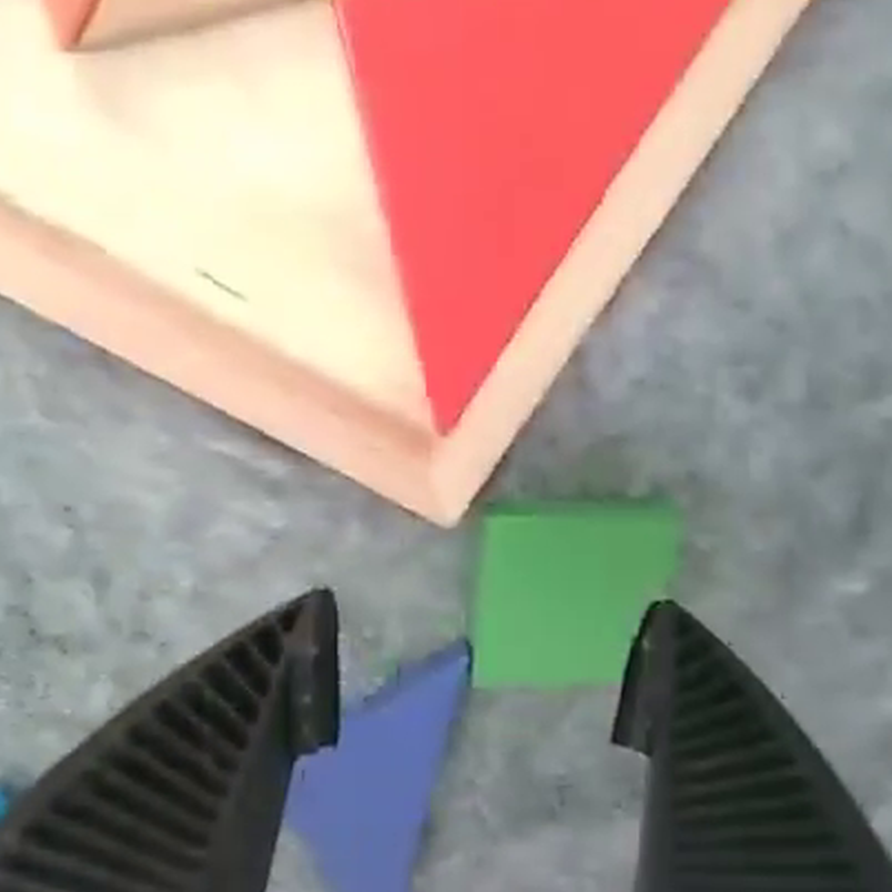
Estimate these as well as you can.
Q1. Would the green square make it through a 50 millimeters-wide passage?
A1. Yes.

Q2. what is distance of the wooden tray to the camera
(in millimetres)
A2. 159

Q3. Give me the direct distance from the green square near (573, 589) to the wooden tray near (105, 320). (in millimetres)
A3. 93

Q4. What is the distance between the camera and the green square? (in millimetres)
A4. 181

